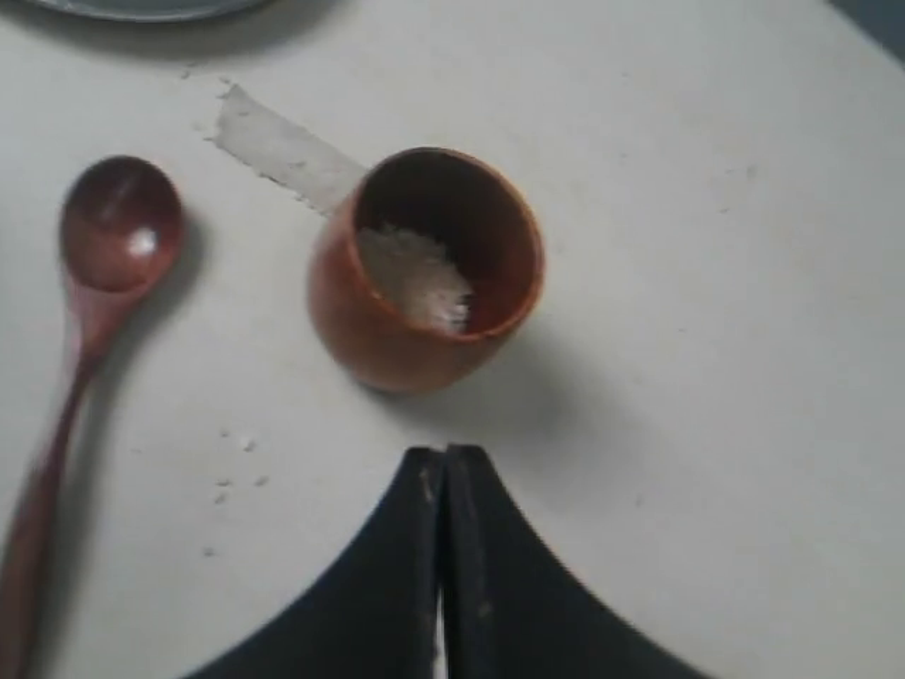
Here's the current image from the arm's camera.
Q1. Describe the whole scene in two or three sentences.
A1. A reddish-brown cup with white, grainy contents sits on an off-white surface, next to a strip of pale tape. A glossy dark red spoon lies to the left, and part of a grey, rounded object shows at the top left. The dark tips of a gripper reach in from the bottom, and a few small specks are scattered on the surface.

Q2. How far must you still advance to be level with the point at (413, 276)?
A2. 15.4 centimeters

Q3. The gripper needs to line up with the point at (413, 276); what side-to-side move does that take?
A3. left 1.2 centimeters

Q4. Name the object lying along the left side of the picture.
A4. A dark red spoon

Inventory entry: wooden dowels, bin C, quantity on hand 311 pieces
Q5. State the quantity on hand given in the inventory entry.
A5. 311 pieces

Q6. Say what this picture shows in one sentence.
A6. A robot gripper points toward a reddish-brown cup holding a white, grainy substance, with a dark red spoon lying to its left on a pale surface.

